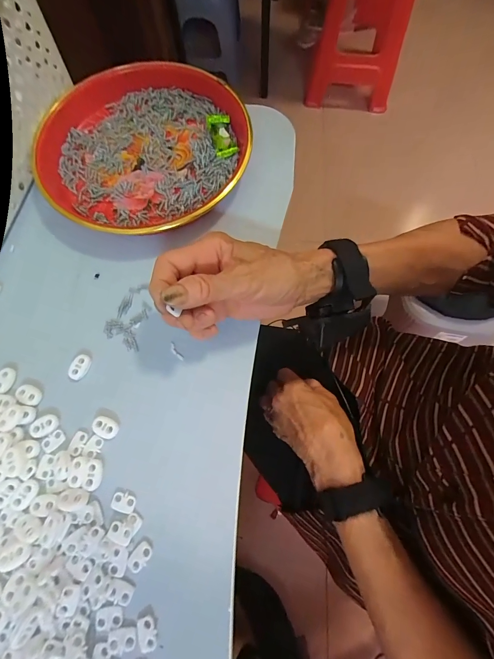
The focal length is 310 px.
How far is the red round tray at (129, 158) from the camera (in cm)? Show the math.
Edges: (33, 147), (251, 147)
True size ≈ 22.9 cm
Size in the image = 251 - 33 = 218 px
Depth = focal length × true size / size in the image = 310 × 22.9 / 218 = 32.6 cm
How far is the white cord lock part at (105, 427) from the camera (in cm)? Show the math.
Edges: (92, 422), (117, 433)
True size ≈ 2.2 cm
Size in the image = √((117 - 92)² + (433 - 422)²) = 27 px
Depth = focal length × true size / size in the image = 310 × 2.2 / 27 = 25.3 cm
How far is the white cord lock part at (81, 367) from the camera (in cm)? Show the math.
Edges: (86, 354), (72, 380)
True size ≈ 2.6 cm
Size in the image = √((86 - 72)² + (380 - 354)²) = 30 px
Depth = focal length × true size / size in the image = 310 × 2.6 / 30 = 26.9 cm
